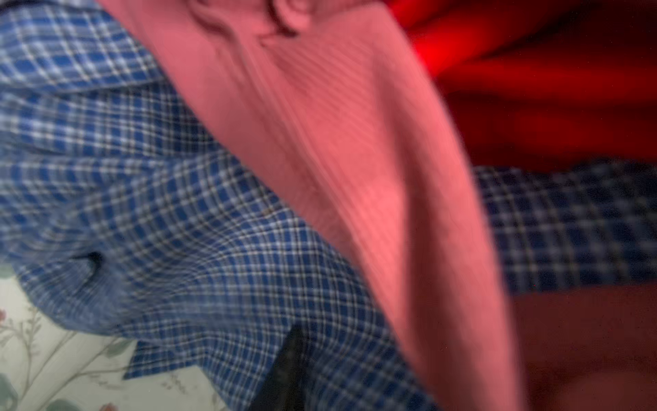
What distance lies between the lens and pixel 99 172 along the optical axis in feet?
0.270

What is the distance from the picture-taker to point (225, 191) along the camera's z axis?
82 millimetres

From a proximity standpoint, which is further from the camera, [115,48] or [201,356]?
[201,356]

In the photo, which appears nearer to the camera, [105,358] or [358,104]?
[358,104]

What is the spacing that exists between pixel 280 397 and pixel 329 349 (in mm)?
24

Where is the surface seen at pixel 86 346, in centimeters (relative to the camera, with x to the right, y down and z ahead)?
(-15.0, 8.1, 14.2)

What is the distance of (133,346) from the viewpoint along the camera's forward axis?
14.1 cm

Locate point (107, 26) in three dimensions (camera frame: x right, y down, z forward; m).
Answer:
(-0.072, -0.055, 0.076)

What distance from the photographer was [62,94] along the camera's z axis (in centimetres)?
8.1

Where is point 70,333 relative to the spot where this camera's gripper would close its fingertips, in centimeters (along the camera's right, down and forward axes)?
(-16.1, 2.4, 5.0)

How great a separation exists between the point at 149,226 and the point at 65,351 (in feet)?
0.450

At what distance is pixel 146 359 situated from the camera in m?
0.138

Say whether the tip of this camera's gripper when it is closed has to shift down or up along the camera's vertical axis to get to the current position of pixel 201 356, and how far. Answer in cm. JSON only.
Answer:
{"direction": "down", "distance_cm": 2.3}

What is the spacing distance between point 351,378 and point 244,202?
63 mm

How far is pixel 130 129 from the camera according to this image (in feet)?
0.290

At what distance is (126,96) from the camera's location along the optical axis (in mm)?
88

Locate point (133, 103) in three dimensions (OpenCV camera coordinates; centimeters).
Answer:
(-7.5, -3.6, 8.8)

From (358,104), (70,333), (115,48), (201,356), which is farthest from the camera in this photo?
(70,333)

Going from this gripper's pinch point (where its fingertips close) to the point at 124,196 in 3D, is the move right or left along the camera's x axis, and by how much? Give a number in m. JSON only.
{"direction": "left", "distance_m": 0.070}

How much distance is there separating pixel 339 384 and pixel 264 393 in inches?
0.84

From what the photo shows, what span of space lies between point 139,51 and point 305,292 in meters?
0.099

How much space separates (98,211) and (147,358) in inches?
4.16

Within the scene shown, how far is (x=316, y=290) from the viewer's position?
89 mm

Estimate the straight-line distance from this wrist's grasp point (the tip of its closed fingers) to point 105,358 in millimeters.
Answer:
147

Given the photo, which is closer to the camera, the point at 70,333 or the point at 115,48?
the point at 115,48

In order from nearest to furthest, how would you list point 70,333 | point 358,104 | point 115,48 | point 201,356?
point 358,104, point 115,48, point 201,356, point 70,333

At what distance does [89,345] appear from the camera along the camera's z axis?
0.142 meters
